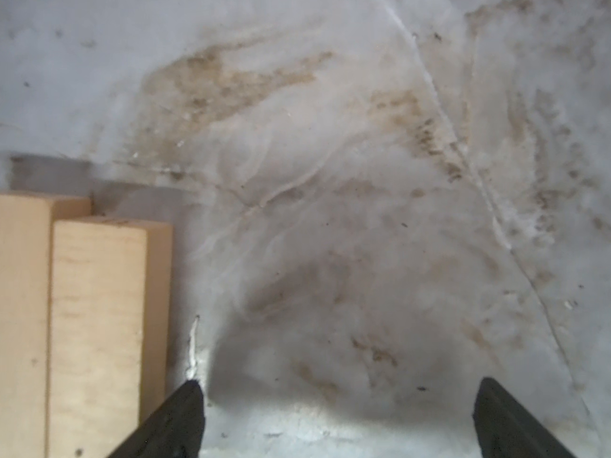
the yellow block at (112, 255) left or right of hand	left
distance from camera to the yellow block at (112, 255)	3 inches
